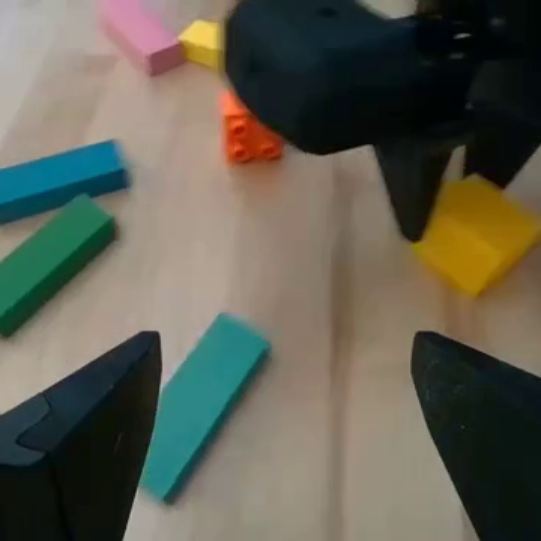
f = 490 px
If the arm is centered on the yellow brick @ column 483, row 232 and needs to be centered on the green bar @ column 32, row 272, does it move right or left in the camera view?
Answer: left
If this photo were flipped vertically, would the blue brick @ column 29, row 188 appear on the right or left side of the gripper?
Answer: left
Held up as a printed transparency and seen from its printed side, which side of the green bar would the yellow brick @ column 483, row 232 be on, left or right?
Answer: right
